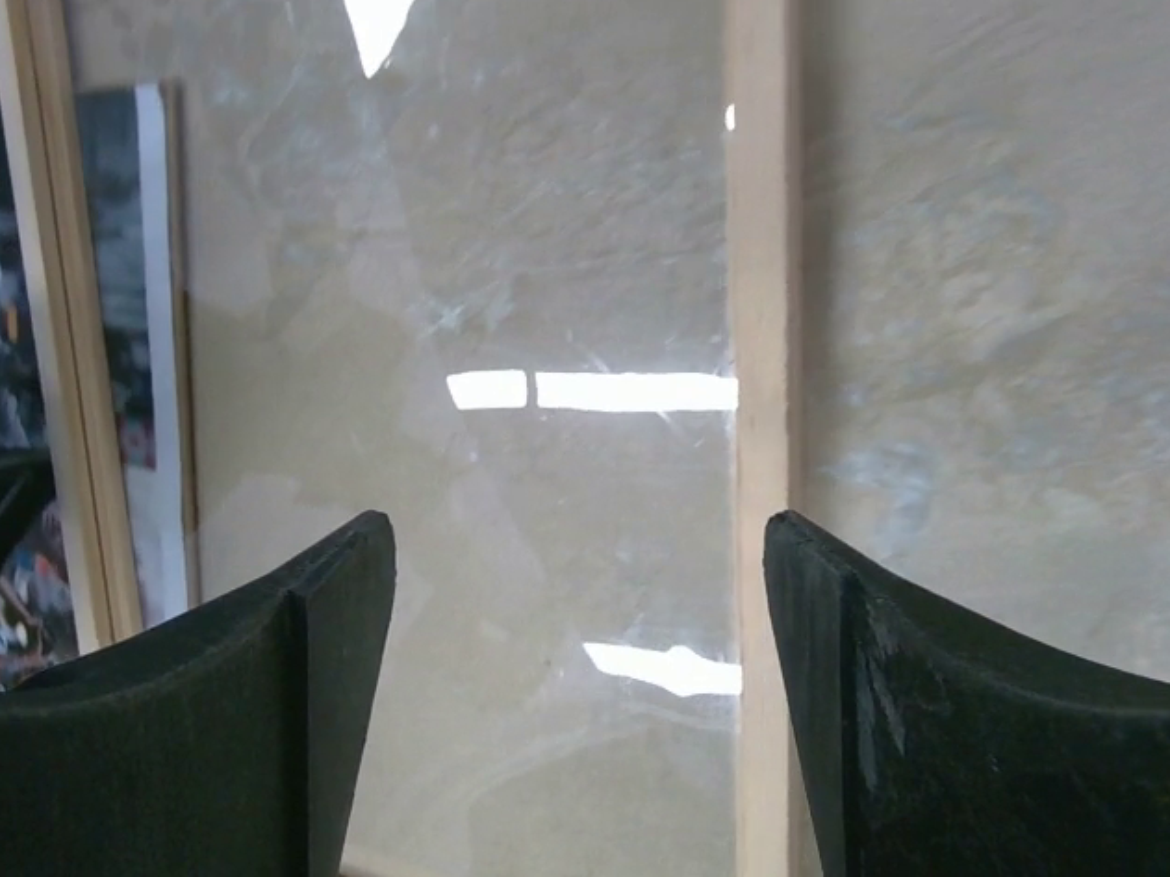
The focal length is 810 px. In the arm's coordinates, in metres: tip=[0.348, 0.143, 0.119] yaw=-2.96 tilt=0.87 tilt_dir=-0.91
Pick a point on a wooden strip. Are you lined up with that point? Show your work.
Wooden strip: pixel (772, 405)
Going straight down, the gripper lands at: (751, 451)
Offset right in the picture ≈ 0.006 m
Offset up in the picture ≈ 0.014 m
Picture right, in the arm's axes = (cos(yaw), sin(yaw)) = (cos(-2.96), sin(-2.96)) = (-0.984, -0.181)
Picture up, in the arm's axes = (-sin(yaw), cos(yaw)) = (0.181, -0.984)
Move = offset right × picture right + offset up × picture up = 0.006 × (-0.984, -0.181) + 0.014 × (0.181, -0.984) = (-0.003, -0.015) m
New position = tip + move = (0.348, 0.143) + (-0.003, -0.015) = (0.345, 0.128) m
Distance to move = √((-0.003)² + (-0.015)²) = 0.015 m
Lined up (within 0.02 m)? 0.015 < 0.02, so yes
